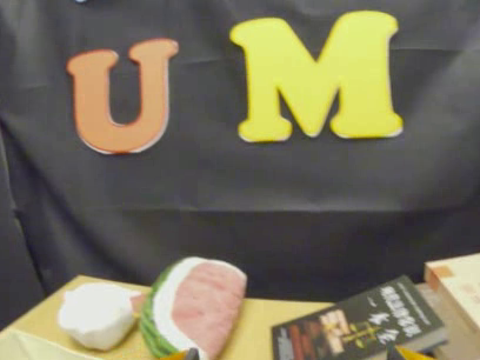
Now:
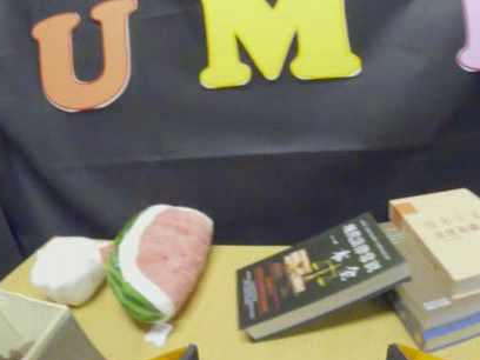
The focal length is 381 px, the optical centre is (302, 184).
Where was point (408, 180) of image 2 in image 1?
[444, 242]
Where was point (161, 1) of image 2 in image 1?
[202, 46]
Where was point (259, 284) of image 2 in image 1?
[295, 342]
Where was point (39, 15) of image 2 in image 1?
[76, 49]
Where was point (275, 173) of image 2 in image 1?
[312, 229]
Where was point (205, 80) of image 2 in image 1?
[244, 133]
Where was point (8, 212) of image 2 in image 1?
[32, 246]
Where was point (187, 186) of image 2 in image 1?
[222, 240]
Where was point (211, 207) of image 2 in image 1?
[245, 262]
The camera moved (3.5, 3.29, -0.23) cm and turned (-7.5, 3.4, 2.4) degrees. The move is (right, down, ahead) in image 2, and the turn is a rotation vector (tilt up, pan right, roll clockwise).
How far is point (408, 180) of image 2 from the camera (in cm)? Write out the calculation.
Match in image 1: (444, 242)
Lens distortion: too large to triangulate
Depth by eye: about 84.8 cm
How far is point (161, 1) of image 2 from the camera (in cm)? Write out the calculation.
Match in image 1: (202, 46)
Lens distortion: too large to triangulate
Depth by eye: about 73.5 cm
